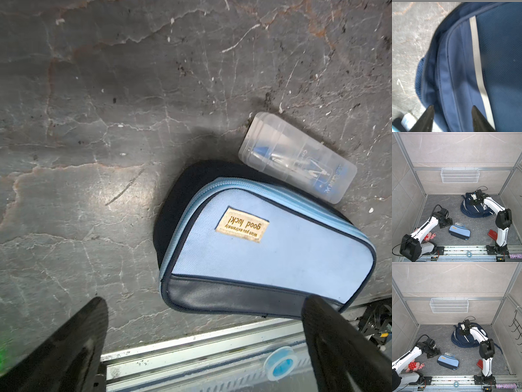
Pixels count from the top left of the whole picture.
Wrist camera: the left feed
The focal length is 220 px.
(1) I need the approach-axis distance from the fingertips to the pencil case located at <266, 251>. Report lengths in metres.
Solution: about 0.08 metres
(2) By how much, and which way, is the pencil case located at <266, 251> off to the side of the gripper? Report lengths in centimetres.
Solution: right 5 centimetres
